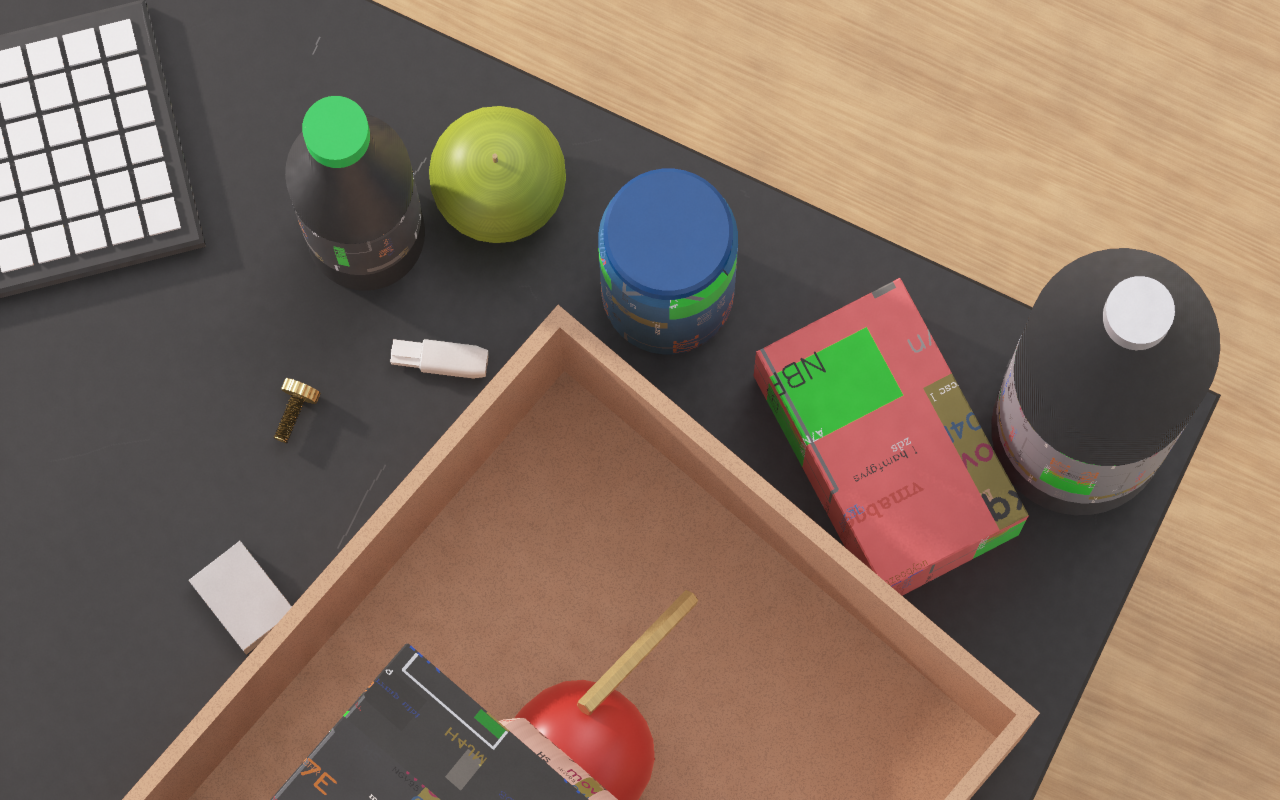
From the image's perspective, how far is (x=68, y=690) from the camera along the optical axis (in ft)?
7.80

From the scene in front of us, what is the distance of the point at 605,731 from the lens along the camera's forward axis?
2.30 m

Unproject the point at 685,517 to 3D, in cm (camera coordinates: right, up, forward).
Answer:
(2.3, -5.9, 238.8)

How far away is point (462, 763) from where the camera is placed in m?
2.12

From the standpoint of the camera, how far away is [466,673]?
2.38 metres

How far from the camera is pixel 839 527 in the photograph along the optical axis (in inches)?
93.19

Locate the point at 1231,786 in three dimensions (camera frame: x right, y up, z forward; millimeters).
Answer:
(377, -246, 3050)

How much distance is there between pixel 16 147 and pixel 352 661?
310 mm

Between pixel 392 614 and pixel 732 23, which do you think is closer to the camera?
pixel 392 614

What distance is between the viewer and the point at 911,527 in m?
2.32

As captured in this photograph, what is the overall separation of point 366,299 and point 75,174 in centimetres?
15.9

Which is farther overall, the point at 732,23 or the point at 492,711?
the point at 732,23

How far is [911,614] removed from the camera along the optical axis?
2.26m

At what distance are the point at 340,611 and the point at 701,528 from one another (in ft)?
0.61

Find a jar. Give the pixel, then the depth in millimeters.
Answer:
(668, 261), 2264 millimeters

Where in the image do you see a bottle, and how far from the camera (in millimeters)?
[1104,380], 2132 millimeters

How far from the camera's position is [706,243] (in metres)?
2.27

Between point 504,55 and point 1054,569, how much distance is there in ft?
2.83
